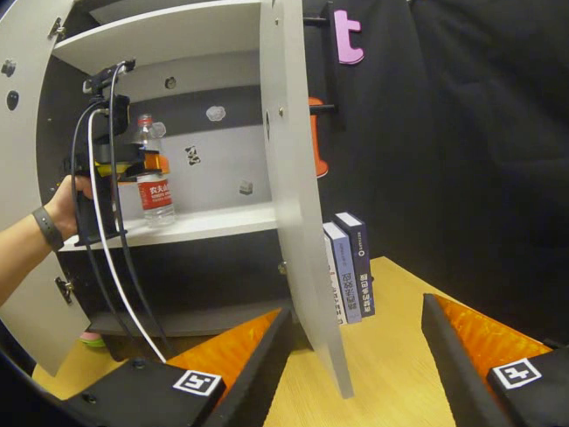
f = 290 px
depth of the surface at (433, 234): 0.978 meters
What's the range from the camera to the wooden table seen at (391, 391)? 0.401 meters
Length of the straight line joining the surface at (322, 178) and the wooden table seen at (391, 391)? 0.698 meters
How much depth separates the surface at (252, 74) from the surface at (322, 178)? 0.208 meters
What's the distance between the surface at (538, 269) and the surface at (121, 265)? 1.344 meters
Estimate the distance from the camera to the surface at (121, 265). 0.705 meters
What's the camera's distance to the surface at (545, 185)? 0.589 meters
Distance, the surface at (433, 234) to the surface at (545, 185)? 0.490 meters
